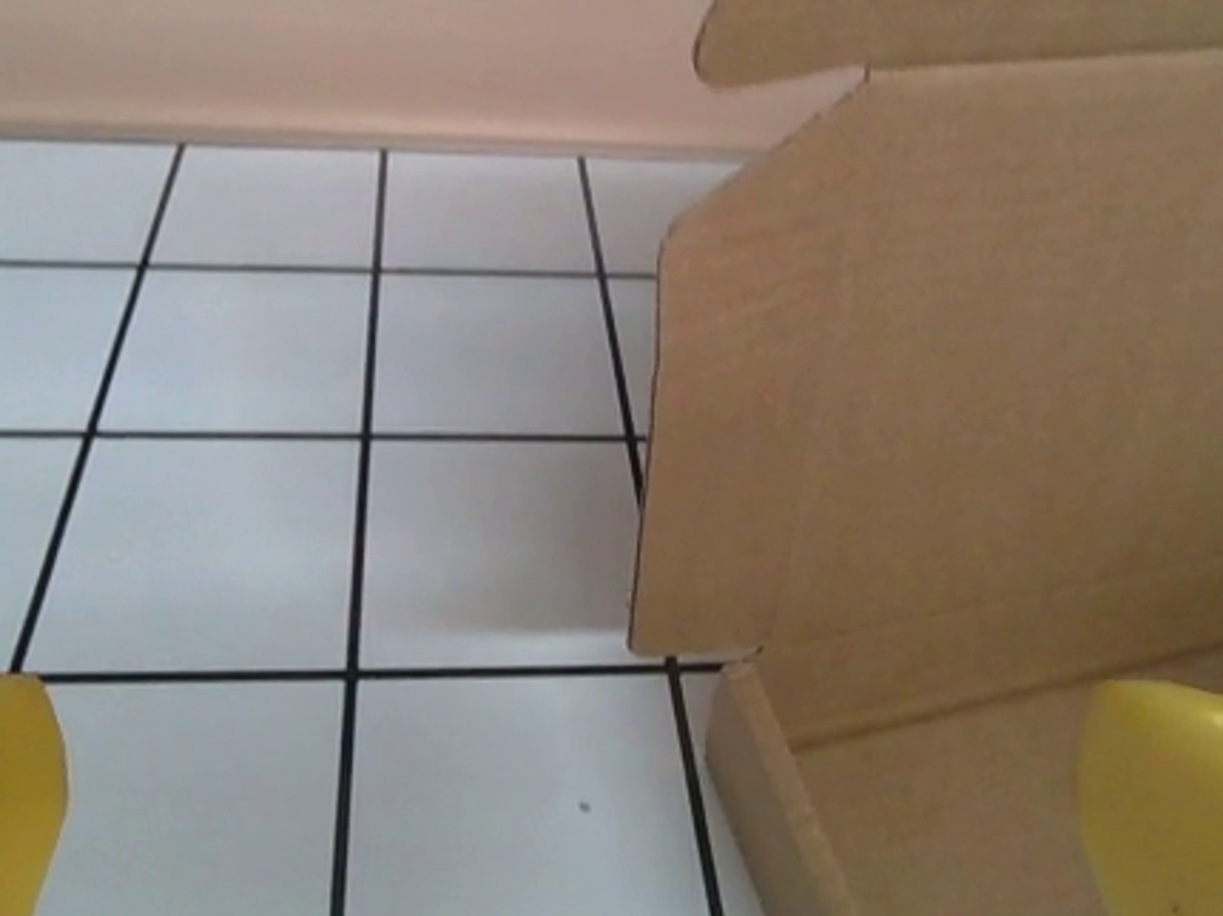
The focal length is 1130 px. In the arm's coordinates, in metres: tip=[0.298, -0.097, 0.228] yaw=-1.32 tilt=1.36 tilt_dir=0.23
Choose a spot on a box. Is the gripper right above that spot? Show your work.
Box: pixel (1065, 354)
Where the gripper would land: below the image
Error right in the image ≈ 0.126 m
Error up in the image ≈ 0.148 m
Image right, in the arm's axes = (cos(yaw), sin(yaw)) = (cos(-1.32), sin(-1.32)) = (0.248, -0.969)
Image up, in the arm's axes = (-sin(yaw), cos(yaw)) = (0.969, 0.248)
Move = error right × image right + error up × image up = 0.126 × (0.248, -0.969) + 0.148 × (0.969, 0.248) = (0.175, -0.085) m
Target = tip + move = (0.298, -0.097) + (0.175, -0.085) = (0.473, -0.182) m
Distance to move = √(0.175² + (-0.085)²) = 0.195 m
Lined up (within 0.02 m)? 0.195 ≥ 0.02, so no
